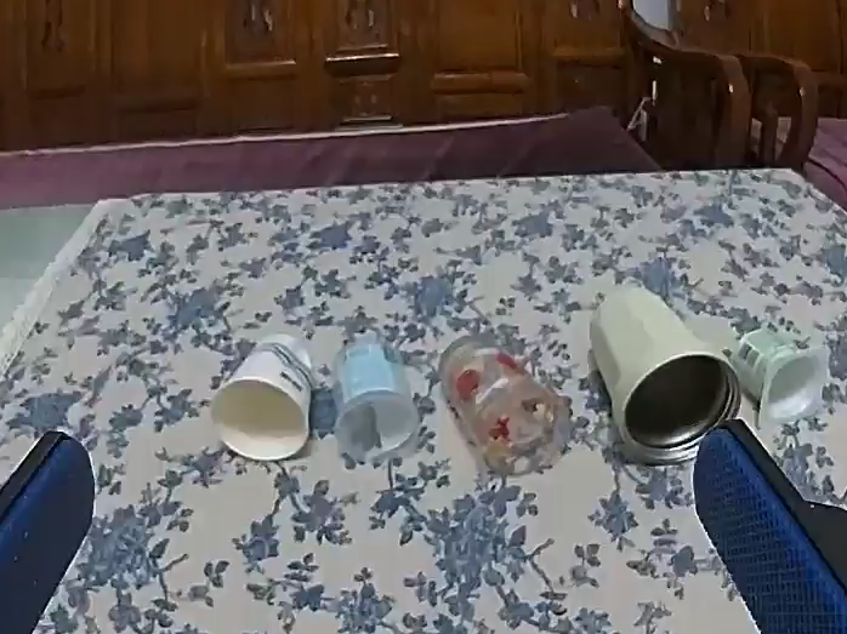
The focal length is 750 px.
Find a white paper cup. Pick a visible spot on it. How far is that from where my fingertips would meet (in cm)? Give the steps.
Where the fingertips would meet: at (396, 417), depth ≈ 13.1 cm
White paper cup: at (260, 413), depth ≈ 50.6 cm
Ahead = object depth - fingertip depth = 50.6 - 13.1 = 37.5 cm
Right of the fingertips ≈ -9.6 cm
Down from the fingertips ≈ 9.9 cm
Distance = sqrt(ahead^2 + right^2 + down^2) = sqrt(37.5^2 + (-9.6)^2 + 9.9^2) = 40.0 cm
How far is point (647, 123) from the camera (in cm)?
141.8
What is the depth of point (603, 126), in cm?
148.5
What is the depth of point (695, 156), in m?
1.179
